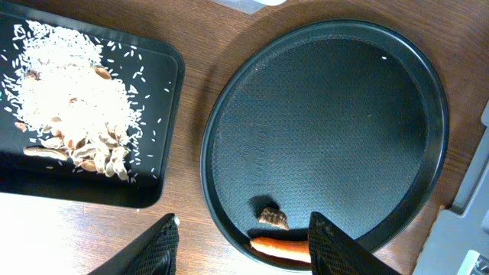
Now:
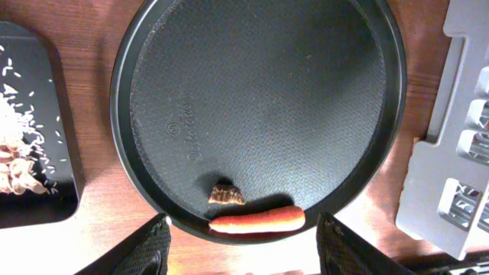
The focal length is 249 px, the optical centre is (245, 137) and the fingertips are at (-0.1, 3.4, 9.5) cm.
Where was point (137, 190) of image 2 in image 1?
[203, 196]
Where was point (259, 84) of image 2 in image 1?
[324, 129]
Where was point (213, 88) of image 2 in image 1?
[288, 124]
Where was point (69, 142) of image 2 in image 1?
[166, 142]
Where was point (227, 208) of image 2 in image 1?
[272, 231]
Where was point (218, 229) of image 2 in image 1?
[257, 248]
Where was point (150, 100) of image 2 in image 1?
[235, 122]
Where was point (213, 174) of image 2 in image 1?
[266, 197]
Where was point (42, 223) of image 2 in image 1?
[115, 206]
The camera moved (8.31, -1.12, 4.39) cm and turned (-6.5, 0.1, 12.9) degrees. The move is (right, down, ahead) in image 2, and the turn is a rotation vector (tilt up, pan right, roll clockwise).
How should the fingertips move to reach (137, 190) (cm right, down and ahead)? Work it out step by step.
Same point in image 1: (203, 196)
Lens distortion: small
Corrected for the turn = (203, 196) rotated by (6.5, -0.1, -12.9) degrees = (214, 175)
Shift in x = 214 - 137 = 77 px
Pixels from centre = 214 - 245 = -31 px
Depth = (focal length · move right - pixels from centre · move ahead) / shift = (249 · 8.31 - (-31) · 4.39) / 77 = (2069.19 - (-136.09)) / 77 = 2205.28 / 77 = 28.6 cm
Right of the camera = (x - centre x) · depth / focal length = (137 - 245) · 28.6 / 249 = -12.4 cm
Down from the camera = (y - centre y) · depth / focal length = (190 - 137) · 28.6 / 249 = 6.1 cm
From the fingertips = (right, down, depth) - fingertips = (-12.4, 6.1, 28.6) - (-0.1, 3.4, 9.5) = (-12.3, 2.7, 19.1) cm
Between the fingers? no
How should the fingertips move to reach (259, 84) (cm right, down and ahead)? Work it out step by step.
Same point in image 1: (324, 129)
Lens distortion: small
Corrected for the turn = (324, 129) rotated by (6.5, -0.1, -12.9) degrees = (318, 83)
Shift in x = 318 - 259 = 59 px
Pixels from centre = 318 - 245 = 73 px
Depth = (focal length · move right - pixels from centre · move ahead) / shift = (249 · 8.31 - 73 · 4.39) / 59 = (2069.19 - 320.47) / 59 = 1748.72 / 59 = 29.6 cm
Right of the camera = (x - centre x) · depth / focal length = (259 - 245) · 29.6 / 249 = 1.7 cm
Down from the camera = (y - centre y) · depth / focal length = (84 - 137) · 29.6 / 249 = -6.3 cm
From the fingertips = (right, down, depth) - fingertips = (1.7, -6.3, 29.6) - (-0.1, 3.4, 9.5) = (1.8, -9.7, 20.1) cm
Between the fingers? no
